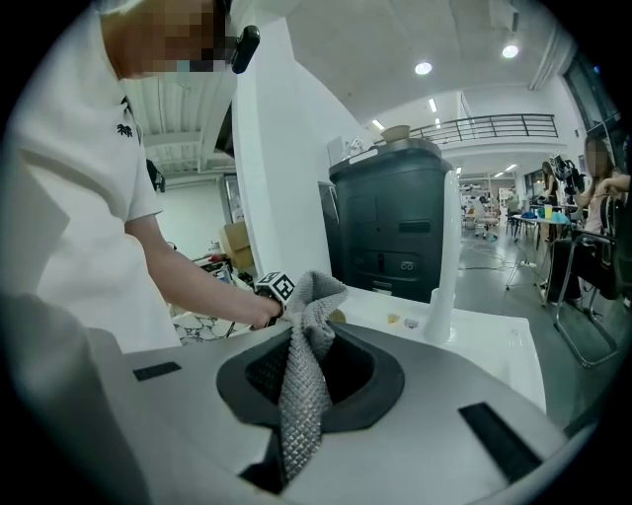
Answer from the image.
From where the picture was taken, the spot at pixel (188,221) is about 2.42 meters away.
Looking at the spot at pixel (333,247) and the spot at pixel (339,152), the one further back is the spot at pixel (339,152).
The segment joining the spot at pixel (188,221) and the spot at pixel (339,152) has a length of 3.04 meters.
The picture puts the spot at pixel (340,170) at a depth of 0.62 meters.
From the lens, the spot at pixel (202,250) is about 2.61 meters away.
